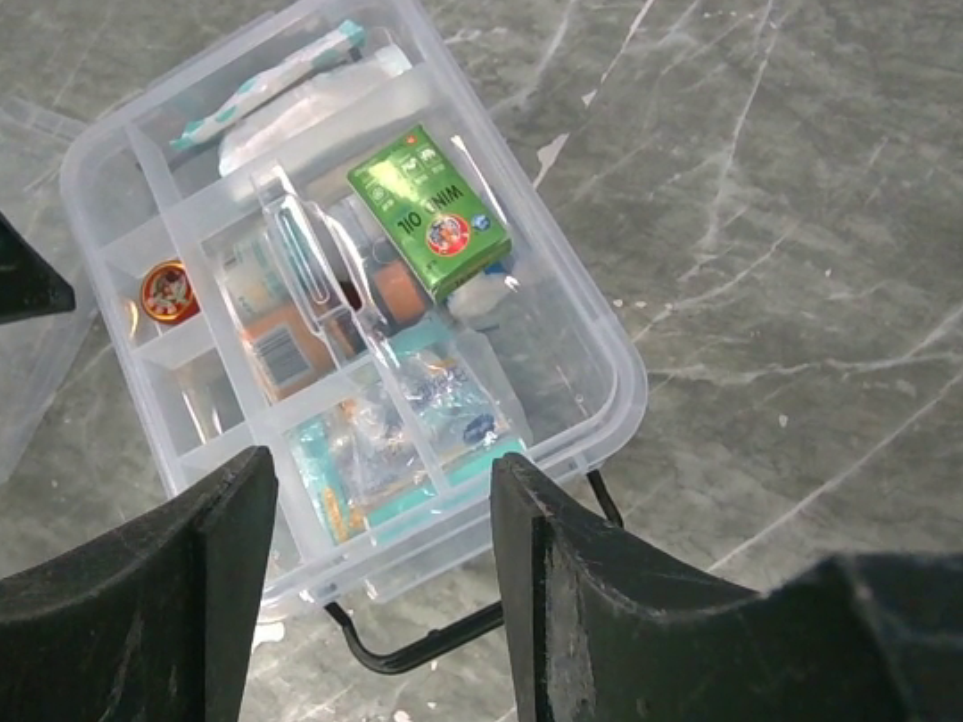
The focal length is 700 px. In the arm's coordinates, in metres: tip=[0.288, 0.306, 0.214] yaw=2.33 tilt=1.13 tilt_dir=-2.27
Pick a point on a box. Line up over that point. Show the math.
Box: pixel (544, 375)
Going straight down, the gripper lands at: (458, 489)
Gap right in the picture ≈ 0.023 m
Gap up in the picture ≈ 0.066 m
Picture right, in the arm's axes = (cos(yaw), sin(yaw)) = (cos(2.33), sin(2.33)) = (-0.688, 0.725)
Picture up, in the arm's axes = (-sin(yaw), cos(yaw)) = (-0.725, -0.688)
Move = gap right × picture right + gap up × picture up = 0.023 × (-0.688, 0.725) + 0.066 × (-0.725, -0.688) = (-0.064, -0.029) m
Target = tip + move = (0.288, 0.306) + (-0.064, -0.029) = (0.224, 0.277) m
Distance to move = √((-0.064)² + (-0.029)²) = 0.070 m
Already lined up (within 0.02 m)? 0.070 ≥ 0.02, so no
